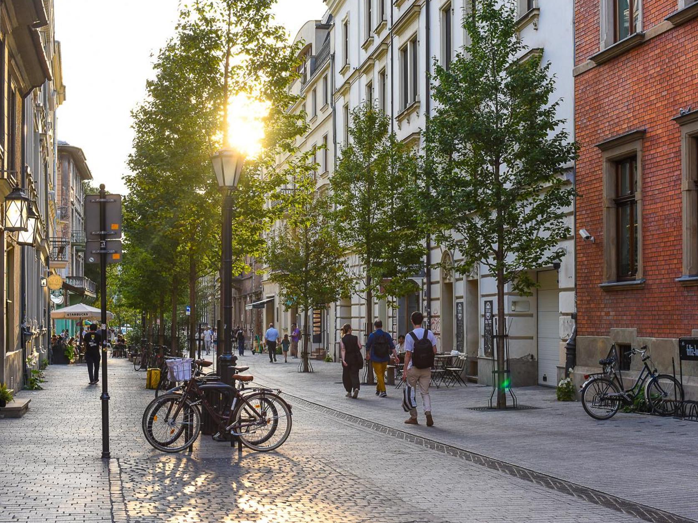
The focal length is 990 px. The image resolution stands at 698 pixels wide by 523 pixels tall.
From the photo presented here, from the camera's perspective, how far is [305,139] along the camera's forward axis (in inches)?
2108

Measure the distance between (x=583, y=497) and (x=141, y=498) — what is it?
3.97 meters

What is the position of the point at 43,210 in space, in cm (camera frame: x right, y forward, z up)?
(-1121, 3642, 188)

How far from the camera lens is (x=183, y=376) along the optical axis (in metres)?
13.2

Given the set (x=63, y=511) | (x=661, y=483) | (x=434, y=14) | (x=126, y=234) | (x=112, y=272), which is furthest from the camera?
(x=112, y=272)

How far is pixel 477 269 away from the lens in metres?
26.0

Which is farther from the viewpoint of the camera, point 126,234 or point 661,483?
point 126,234

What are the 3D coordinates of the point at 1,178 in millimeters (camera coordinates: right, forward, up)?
(-6427, 18373, 1540)

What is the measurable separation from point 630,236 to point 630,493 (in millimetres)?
10248

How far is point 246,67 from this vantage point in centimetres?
2621

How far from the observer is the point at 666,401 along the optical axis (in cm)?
1594

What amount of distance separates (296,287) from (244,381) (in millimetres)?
22827

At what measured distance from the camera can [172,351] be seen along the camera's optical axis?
98.4 feet

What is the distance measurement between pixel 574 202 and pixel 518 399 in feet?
14.0

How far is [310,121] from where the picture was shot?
169ft

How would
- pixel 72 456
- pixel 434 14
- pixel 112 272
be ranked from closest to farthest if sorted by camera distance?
pixel 72 456
pixel 434 14
pixel 112 272

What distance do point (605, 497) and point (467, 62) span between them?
11.4 m

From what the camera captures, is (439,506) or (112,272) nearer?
(439,506)

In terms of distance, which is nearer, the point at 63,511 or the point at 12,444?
the point at 63,511

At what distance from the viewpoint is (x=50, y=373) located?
35573 millimetres

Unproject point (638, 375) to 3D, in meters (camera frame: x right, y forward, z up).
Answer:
(5.23, 17.76, -2.05)

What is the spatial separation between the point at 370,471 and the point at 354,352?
1182 centimetres

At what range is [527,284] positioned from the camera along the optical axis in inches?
755
